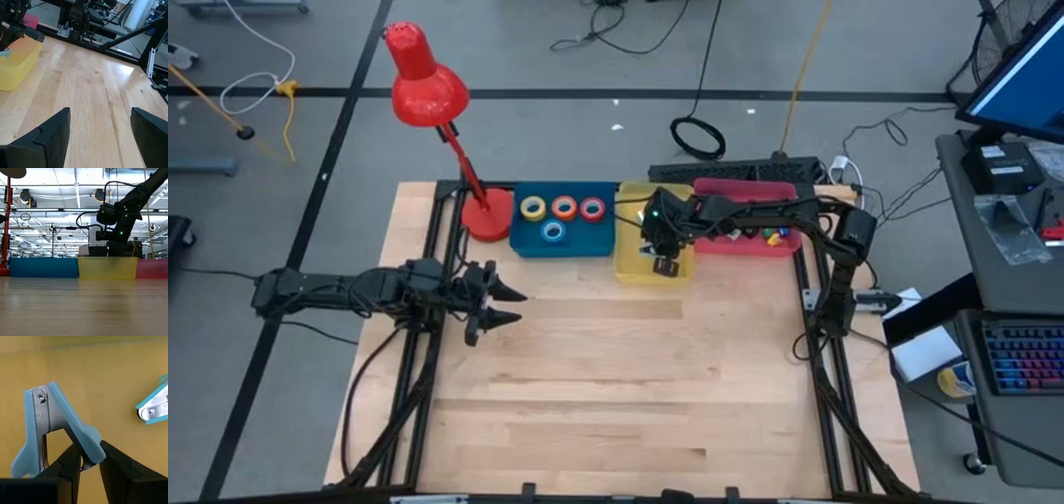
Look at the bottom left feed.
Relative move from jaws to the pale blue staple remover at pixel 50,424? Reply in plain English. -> Should be 2.4 centimeters left, 2.3 centimeters up and 1.5 centimeters back.
